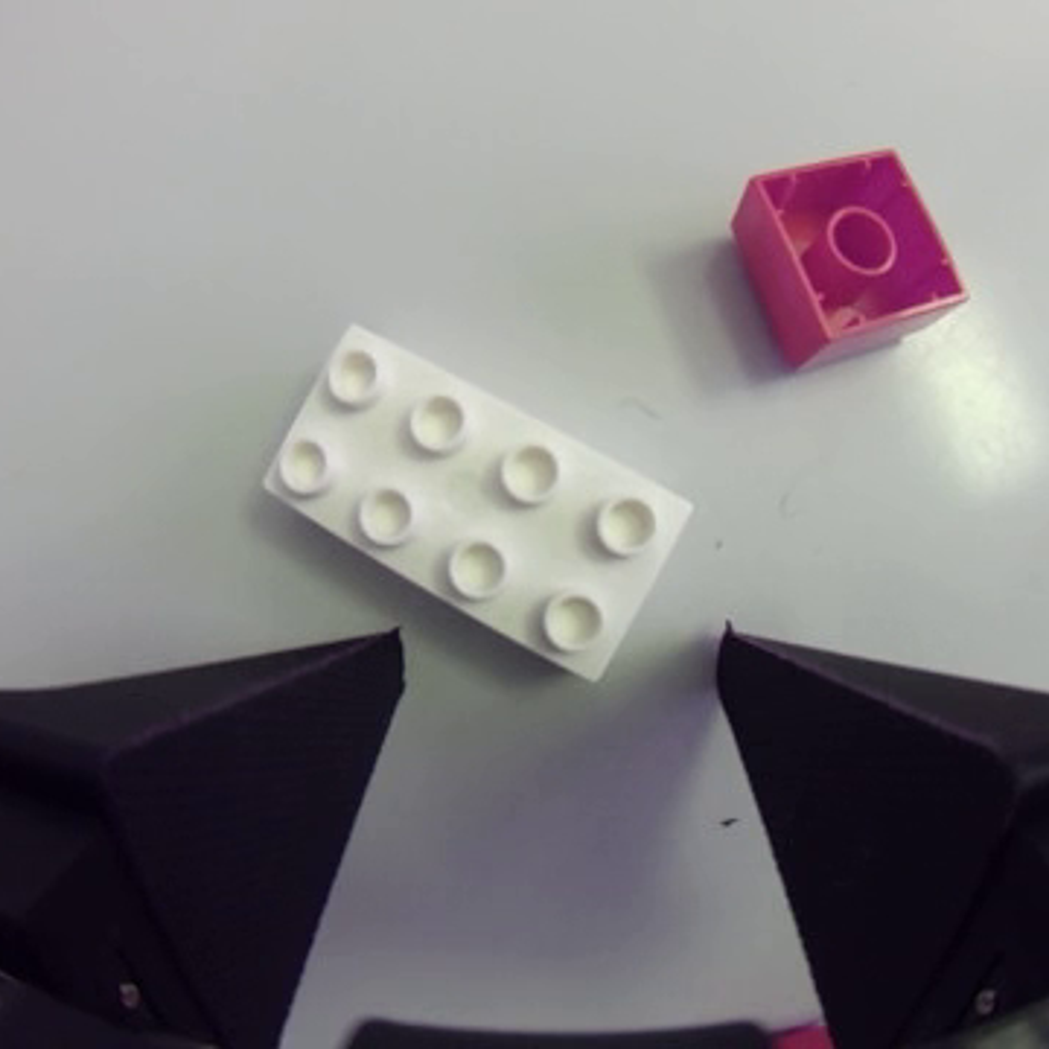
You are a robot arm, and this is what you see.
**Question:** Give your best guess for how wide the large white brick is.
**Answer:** 31 millimetres

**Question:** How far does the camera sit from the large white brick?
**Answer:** 100 millimetres

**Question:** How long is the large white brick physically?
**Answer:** 62 millimetres

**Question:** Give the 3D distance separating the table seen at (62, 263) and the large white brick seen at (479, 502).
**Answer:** 134 millimetres

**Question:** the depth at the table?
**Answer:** 131 millimetres

